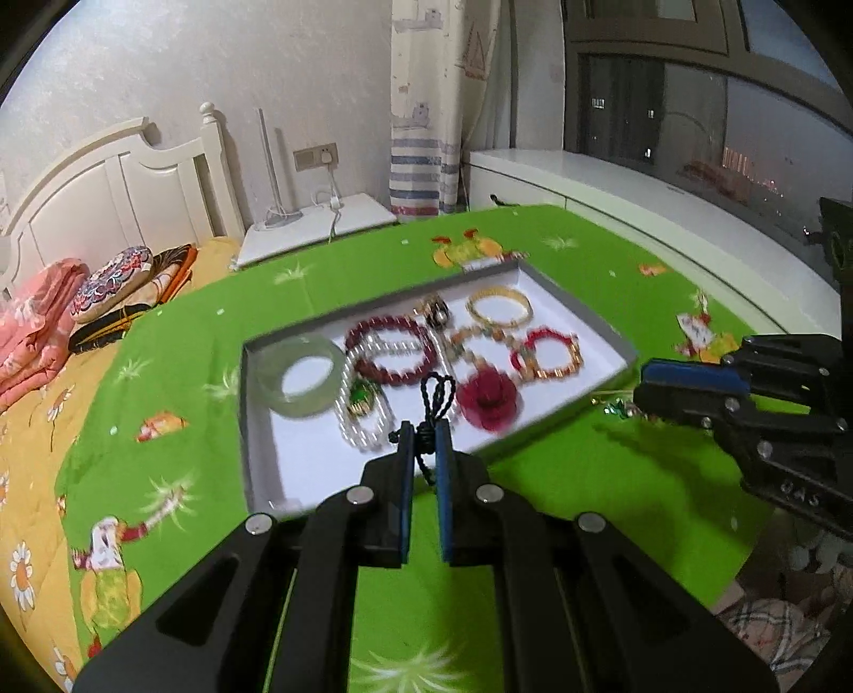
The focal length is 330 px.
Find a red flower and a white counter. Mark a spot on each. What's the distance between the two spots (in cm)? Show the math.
Red flower: at (487, 400), depth ≈ 21.3 cm
White counter: at (613, 187), depth ≈ 49.9 cm
Gap in the image plane ≈ 47.0 cm
Depth gap = 49.9 − 21.3 = 28.6 cm
Straight-line distance = √(gap in the image plane² + depth gap²) = √(47.0² + 28.6²) = 55.0 cm
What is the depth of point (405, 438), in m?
0.113
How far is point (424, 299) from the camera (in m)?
0.313
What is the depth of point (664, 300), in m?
0.323
